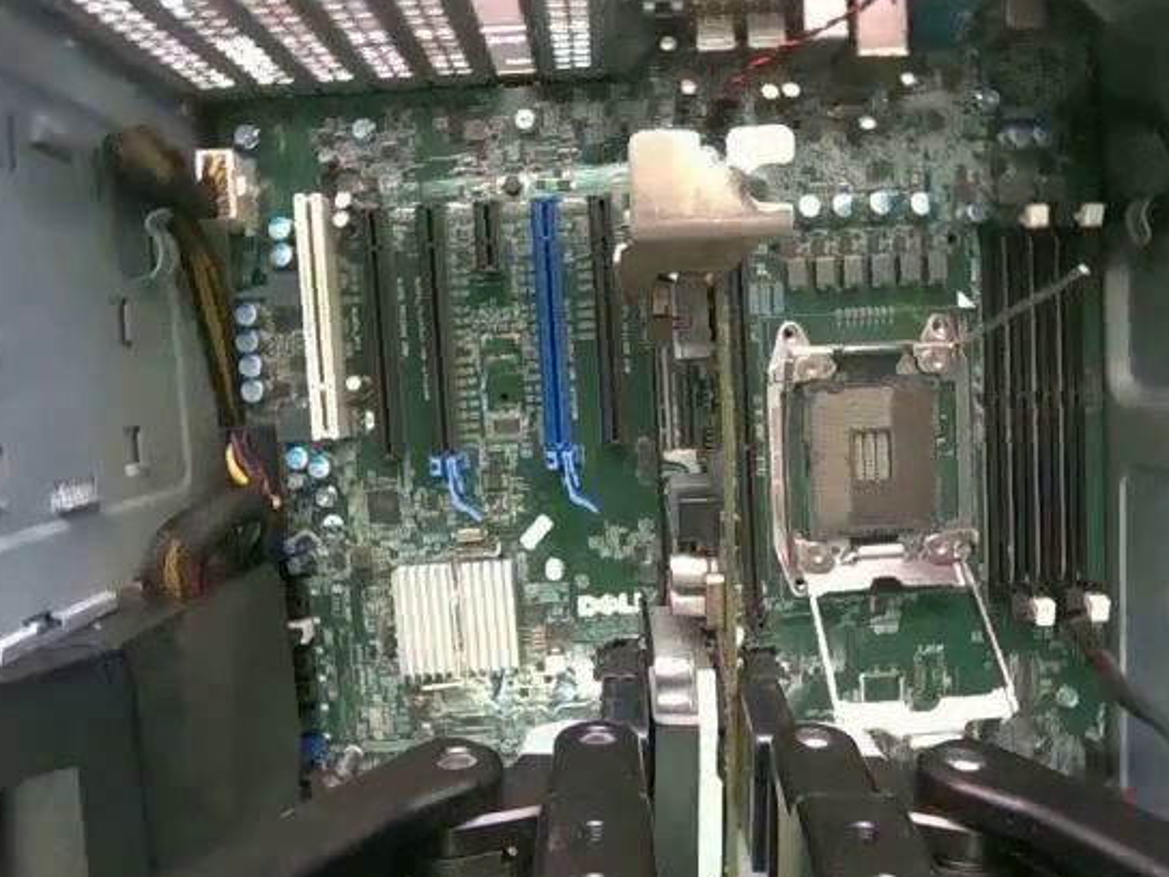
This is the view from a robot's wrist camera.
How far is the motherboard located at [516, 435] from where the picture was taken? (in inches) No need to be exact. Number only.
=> 12
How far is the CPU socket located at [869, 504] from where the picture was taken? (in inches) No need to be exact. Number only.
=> 12
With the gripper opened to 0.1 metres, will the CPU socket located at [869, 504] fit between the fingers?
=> Yes.
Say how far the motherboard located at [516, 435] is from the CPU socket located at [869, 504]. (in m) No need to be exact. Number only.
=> 0.13
